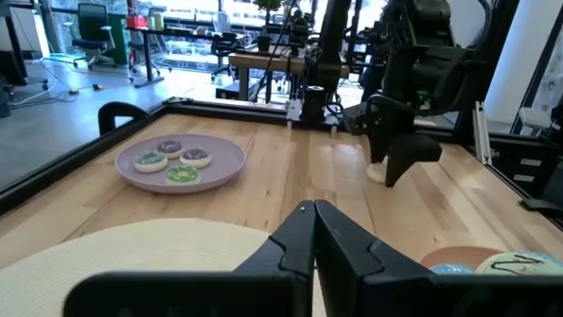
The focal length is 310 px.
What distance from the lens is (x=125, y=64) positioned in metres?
4.822

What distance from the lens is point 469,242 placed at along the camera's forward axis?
0.381m

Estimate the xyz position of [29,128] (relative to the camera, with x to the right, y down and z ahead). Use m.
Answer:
(-2.406, -0.289, 2.957)

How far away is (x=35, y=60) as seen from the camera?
172.46 inches

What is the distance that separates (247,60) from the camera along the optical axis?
211.3 cm

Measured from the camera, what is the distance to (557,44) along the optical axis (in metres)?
2.609

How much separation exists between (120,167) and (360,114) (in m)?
0.363

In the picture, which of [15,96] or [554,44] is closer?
[554,44]

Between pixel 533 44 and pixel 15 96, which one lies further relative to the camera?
pixel 15 96

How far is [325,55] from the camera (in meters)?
0.667

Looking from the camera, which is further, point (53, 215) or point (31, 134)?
point (31, 134)

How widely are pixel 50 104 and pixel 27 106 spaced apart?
8.29 inches

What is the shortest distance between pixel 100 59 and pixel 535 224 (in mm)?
5633

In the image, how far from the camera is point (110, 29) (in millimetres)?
4535

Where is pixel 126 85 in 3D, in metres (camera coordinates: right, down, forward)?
(-2.169, -1.019, 4.327)

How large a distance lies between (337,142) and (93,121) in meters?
3.344

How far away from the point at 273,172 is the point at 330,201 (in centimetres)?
11.5

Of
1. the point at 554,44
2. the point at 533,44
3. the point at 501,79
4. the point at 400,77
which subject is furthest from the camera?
the point at 501,79

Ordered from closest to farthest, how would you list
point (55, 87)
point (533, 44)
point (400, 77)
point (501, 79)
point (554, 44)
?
point (400, 77)
point (554, 44)
point (533, 44)
point (501, 79)
point (55, 87)

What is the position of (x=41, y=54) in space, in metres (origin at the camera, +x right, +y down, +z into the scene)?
(-3.415, -1.480, 4.406)

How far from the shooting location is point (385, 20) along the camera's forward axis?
0.446 m

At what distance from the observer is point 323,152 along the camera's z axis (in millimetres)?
613

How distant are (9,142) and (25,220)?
10.052 feet
